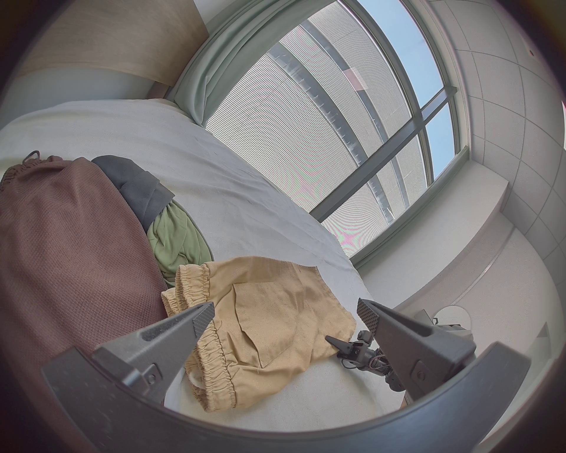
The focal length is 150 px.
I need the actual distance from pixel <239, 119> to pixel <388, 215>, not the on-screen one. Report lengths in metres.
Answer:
1.984 metres
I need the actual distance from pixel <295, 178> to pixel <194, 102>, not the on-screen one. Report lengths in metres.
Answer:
0.957 metres
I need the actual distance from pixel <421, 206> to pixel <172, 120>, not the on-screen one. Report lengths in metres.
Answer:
2.627 metres
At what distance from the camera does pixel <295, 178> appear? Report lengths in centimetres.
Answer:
131.8 centimetres
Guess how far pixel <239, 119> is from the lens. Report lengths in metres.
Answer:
0.892 metres
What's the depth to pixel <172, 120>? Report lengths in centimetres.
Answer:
49.4 centimetres
